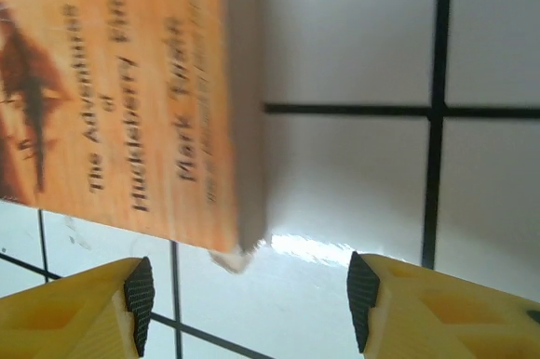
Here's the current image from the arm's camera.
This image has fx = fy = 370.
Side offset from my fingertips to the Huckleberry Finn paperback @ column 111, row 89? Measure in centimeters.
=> Left by 5.0 cm
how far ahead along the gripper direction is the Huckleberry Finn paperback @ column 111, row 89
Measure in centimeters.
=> Around 6.1 cm
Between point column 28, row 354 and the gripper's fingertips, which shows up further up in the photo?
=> The gripper's fingertips
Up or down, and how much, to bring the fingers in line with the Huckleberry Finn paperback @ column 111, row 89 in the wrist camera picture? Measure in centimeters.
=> Up by 2.9 cm
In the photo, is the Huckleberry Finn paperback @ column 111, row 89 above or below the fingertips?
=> Above
